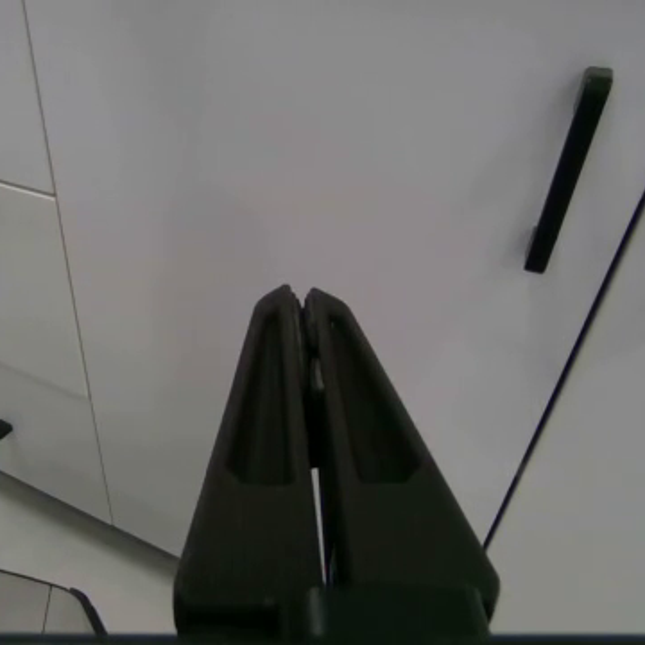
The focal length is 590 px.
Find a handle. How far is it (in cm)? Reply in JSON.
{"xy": [599, 77], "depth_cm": 23.9}
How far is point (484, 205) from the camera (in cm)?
31.6
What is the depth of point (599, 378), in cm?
33.2
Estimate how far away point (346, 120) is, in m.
0.331
